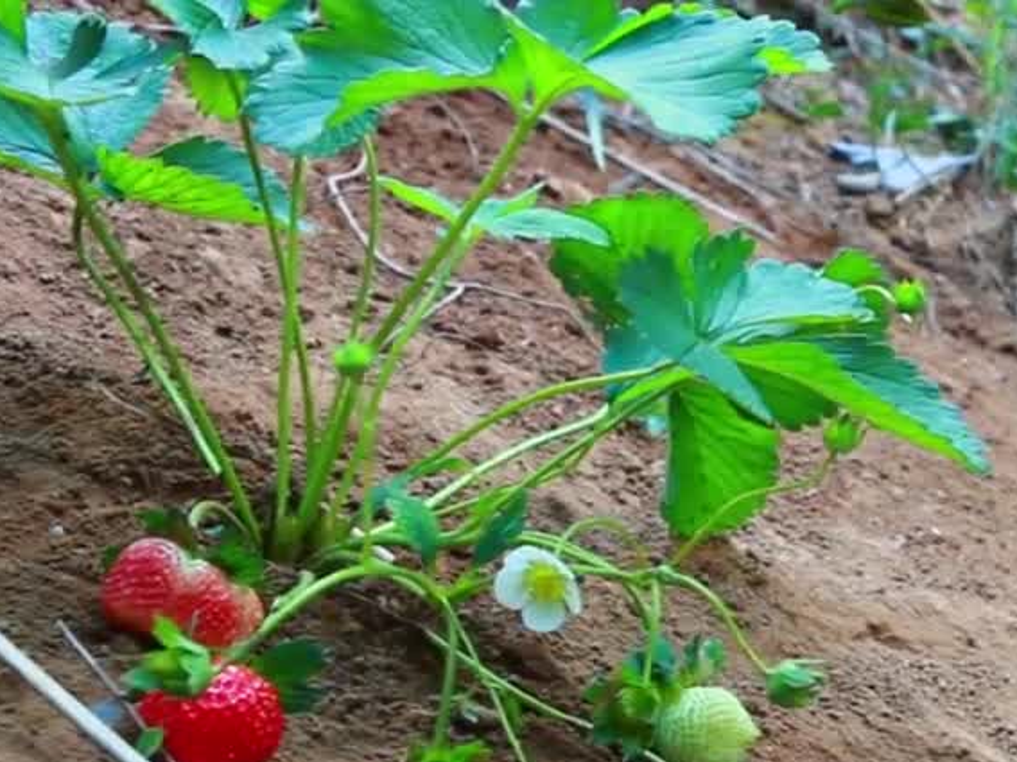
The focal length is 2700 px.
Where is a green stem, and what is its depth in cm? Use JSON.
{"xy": [286, 336], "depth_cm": 74.2}
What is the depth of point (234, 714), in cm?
66.4
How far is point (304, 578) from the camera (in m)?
0.744
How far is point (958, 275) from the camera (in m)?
1.297
